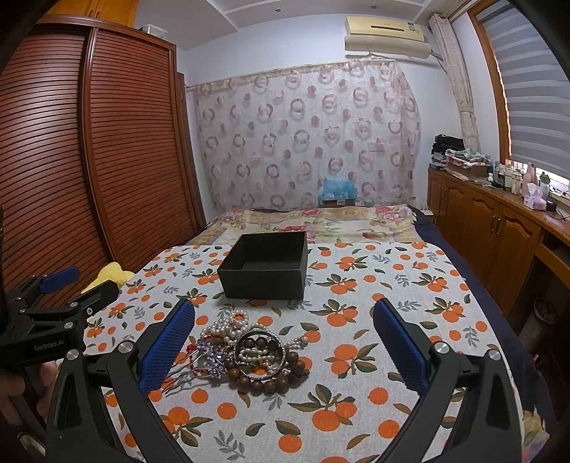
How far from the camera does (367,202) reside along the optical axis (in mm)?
2101

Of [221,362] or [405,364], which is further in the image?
[221,362]

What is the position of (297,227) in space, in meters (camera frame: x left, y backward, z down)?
(-0.085, -1.382, -0.082)

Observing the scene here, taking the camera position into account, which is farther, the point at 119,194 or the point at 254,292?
the point at 119,194

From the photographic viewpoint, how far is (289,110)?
1896 mm

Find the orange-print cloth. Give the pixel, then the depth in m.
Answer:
(356, 320), 0.271 m

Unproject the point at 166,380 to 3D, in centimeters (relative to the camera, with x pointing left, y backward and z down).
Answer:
(14.6, -20.2, 17.4)

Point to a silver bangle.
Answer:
(262, 356)

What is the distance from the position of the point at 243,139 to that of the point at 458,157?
202.5cm

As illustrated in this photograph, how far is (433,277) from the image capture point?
0.312 metres

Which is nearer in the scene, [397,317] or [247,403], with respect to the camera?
[397,317]

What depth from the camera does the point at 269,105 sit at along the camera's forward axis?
1897mm

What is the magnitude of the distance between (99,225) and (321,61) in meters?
2.273

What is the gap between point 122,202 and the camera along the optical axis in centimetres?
83.1

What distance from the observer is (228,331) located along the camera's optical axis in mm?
257

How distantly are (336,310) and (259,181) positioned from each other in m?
2.108

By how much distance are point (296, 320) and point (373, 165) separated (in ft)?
6.760

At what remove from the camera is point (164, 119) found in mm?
1069

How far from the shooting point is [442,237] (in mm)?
980
